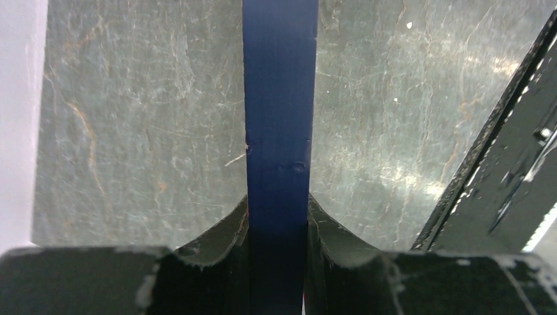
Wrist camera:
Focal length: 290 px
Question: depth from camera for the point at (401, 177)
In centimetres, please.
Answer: It's about 43.2 centimetres away.

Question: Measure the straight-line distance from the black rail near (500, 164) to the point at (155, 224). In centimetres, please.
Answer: Around 58.2 centimetres, point to point.

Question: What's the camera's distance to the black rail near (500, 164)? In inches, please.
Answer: The depth is 15.7 inches.

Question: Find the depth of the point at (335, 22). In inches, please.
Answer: Looks like 15.4 inches.

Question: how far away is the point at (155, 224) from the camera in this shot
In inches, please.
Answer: Looks like 21.3 inches.

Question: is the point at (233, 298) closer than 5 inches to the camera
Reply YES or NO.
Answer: YES.

